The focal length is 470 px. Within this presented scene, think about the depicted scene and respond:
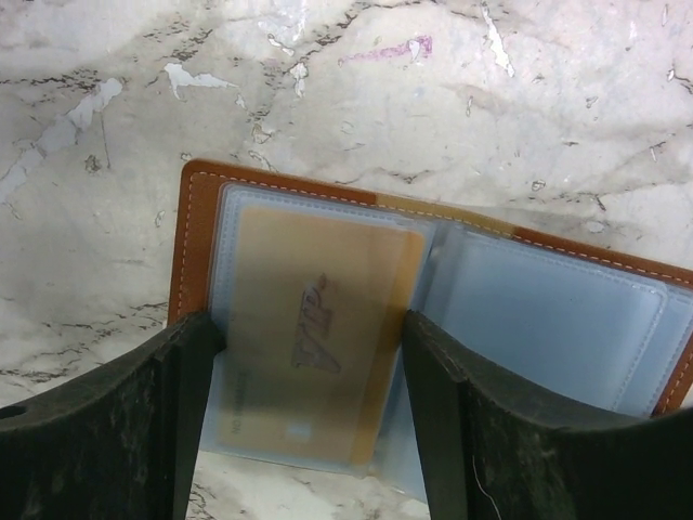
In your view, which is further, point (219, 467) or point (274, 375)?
point (219, 467)

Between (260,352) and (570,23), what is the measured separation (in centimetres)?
13.2

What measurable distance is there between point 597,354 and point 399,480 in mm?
86

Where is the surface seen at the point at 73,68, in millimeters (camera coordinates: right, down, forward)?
(-79, -55, 132)

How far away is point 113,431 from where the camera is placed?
77mm

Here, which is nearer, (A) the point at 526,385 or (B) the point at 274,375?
(A) the point at 526,385

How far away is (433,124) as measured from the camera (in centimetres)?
13.9

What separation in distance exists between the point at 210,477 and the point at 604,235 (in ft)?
0.538

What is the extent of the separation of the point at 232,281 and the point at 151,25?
76 millimetres

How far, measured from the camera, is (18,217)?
0.145 metres

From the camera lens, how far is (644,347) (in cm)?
13.3

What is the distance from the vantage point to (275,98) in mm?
136

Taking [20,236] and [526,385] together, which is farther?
[20,236]

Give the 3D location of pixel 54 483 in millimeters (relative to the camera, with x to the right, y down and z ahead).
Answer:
(-39, 30, 60)

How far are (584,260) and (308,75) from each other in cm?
9.5

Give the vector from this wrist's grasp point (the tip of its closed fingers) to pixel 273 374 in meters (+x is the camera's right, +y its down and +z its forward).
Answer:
(-0.011, 0.018, 0.004)

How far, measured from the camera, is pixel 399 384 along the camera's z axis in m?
0.158

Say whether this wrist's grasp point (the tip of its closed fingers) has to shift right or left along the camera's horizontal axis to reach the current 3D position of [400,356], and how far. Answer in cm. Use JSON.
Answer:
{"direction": "right", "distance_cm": 3.0}

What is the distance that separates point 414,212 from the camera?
0.144m

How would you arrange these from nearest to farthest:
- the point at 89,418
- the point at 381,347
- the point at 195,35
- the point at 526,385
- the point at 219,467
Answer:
the point at 89,418
the point at 526,385
the point at 195,35
the point at 381,347
the point at 219,467

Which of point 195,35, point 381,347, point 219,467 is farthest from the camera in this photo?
point 219,467

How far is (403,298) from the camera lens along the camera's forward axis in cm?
14.4

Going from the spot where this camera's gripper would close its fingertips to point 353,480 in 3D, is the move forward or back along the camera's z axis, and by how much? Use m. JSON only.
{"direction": "forward", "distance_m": 0.030}

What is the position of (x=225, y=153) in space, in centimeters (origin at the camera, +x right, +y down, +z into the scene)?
(-3.7, -3.2, 14.0)

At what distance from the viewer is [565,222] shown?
14.9cm

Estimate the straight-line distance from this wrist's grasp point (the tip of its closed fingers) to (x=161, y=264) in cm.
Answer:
5.1

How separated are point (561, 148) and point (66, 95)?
147 millimetres
